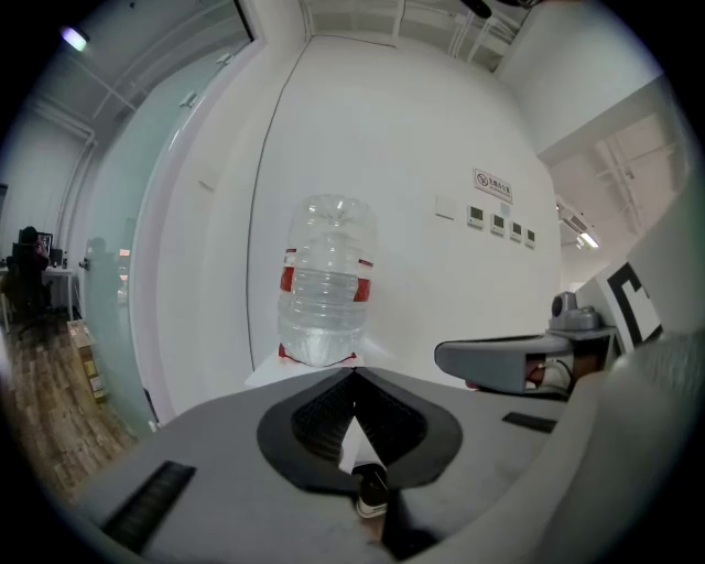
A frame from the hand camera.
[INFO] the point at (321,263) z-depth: 0.37m.
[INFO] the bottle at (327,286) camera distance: 0.37m.
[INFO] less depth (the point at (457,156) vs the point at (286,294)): The point at (286,294).
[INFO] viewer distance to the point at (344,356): 0.45m.
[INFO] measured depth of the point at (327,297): 0.37m.
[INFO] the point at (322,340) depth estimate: 0.38m.
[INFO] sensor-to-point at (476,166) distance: 0.63m.
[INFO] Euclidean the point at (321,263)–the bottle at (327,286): 0.05m.
